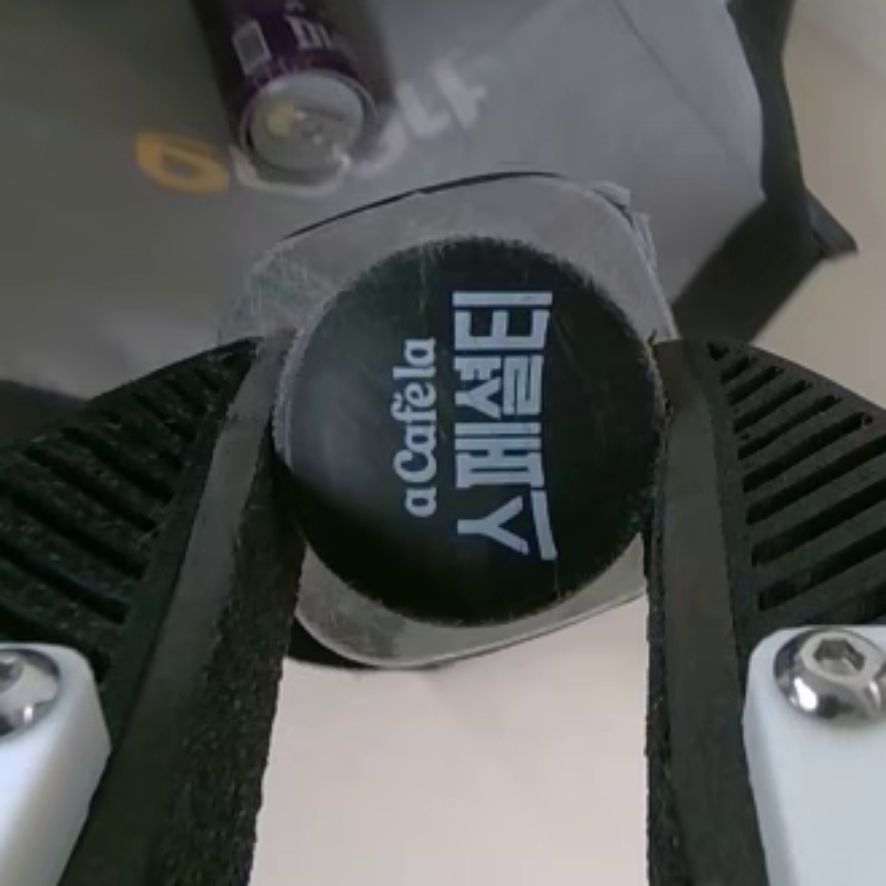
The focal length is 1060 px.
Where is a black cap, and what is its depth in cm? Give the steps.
Location: (472, 394)
Edges: (422, 249), (526, 614)
Apparent size = √((526 - 422)² + (614 - 249)²) = 380 px
True size ≈ 3.6 cm
Depth = focal length × true size / apparent size = 1060 × 3.6 / 380 = 10.0 cm
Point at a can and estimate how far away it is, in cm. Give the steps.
Location: (297, 103)
Edges: (214, 60), (326, 15)
Apparent size = √((326 - 214)² + (60 - 15)²) = 121 px
True size ≈ 4.9 cm
Depth = focal length × true size / apparent size = 1060 × 4.9 / 121 = 42.9 cm
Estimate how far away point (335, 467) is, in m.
0.098
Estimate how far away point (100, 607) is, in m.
0.079
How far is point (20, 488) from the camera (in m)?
0.088
